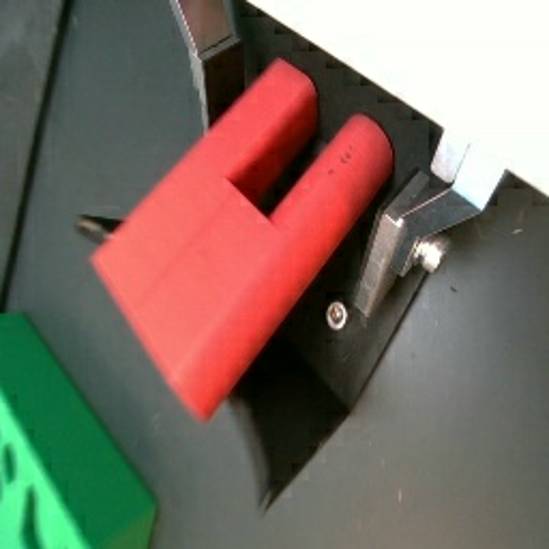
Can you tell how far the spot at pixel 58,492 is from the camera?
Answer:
Roughly 8.4 inches from the viewpoint.
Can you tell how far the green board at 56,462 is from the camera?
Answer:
Roughly 9.0 inches from the viewpoint.
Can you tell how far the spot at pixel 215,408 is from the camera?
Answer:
Roughly 4.3 inches from the viewpoint.
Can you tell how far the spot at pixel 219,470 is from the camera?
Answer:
Roughly 8.0 inches from the viewpoint.
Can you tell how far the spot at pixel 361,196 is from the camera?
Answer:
Roughly 4.9 inches from the viewpoint.
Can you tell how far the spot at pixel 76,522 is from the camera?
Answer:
Roughly 8.0 inches from the viewpoint.
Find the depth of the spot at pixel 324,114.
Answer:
The spot at pixel 324,114 sits about 5.8 inches away.
